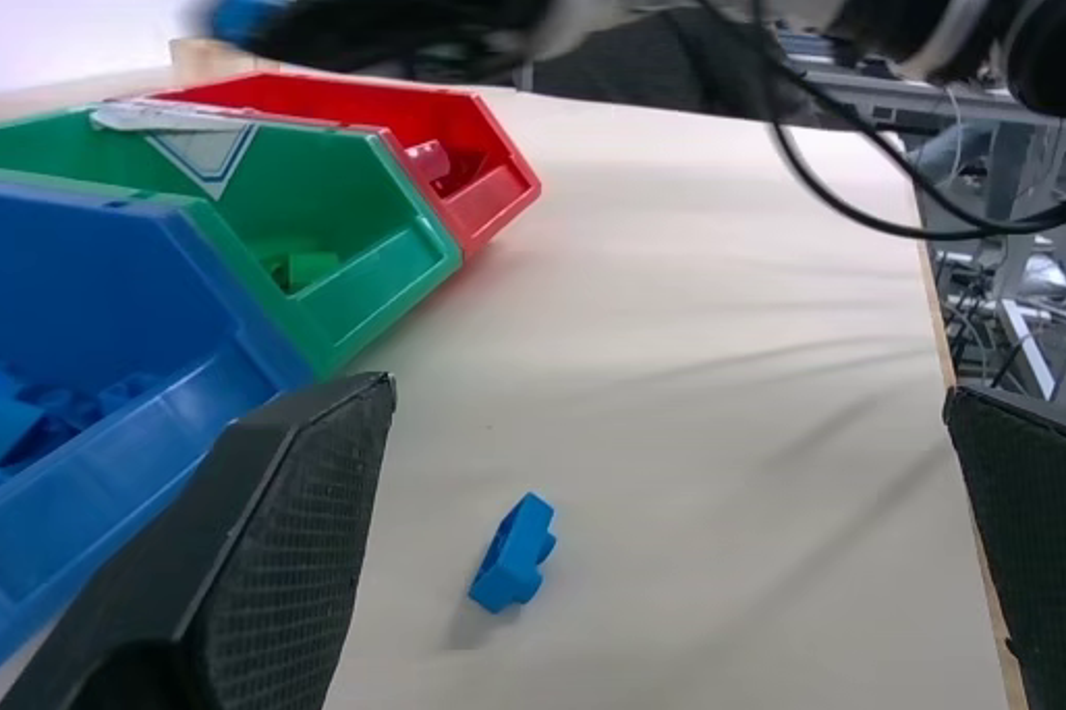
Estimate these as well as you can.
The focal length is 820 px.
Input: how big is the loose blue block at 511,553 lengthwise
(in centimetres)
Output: 3.6 centimeters
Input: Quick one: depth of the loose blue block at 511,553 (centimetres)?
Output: 21.7 centimeters
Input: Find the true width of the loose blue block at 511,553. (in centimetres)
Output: 1.5 centimeters
